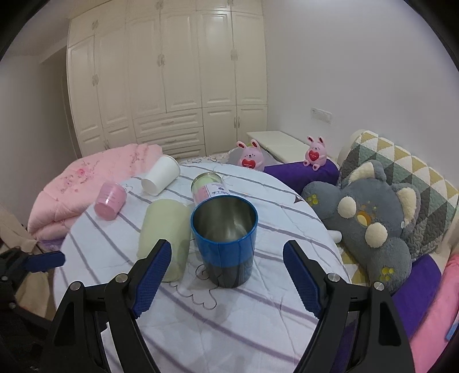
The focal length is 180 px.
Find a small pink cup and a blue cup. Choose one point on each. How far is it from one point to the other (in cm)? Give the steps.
Small pink cup: at (112, 196), depth ≈ 32.0 cm
Blue cup: at (223, 222), depth ≈ 19.1 cm
Offset in the image plane ≈ 24.1 cm
Depth offset = 32.0 - 19.1 = 12.9 cm
Total distance = √(offset in the image plane² + depth offset²) = √(24.1² + 12.9²) = 27.3 cm
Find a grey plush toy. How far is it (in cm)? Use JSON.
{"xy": [373, 214], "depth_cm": 48.5}
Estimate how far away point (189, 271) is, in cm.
23.2
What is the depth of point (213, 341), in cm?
14.7
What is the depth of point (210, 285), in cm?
21.3
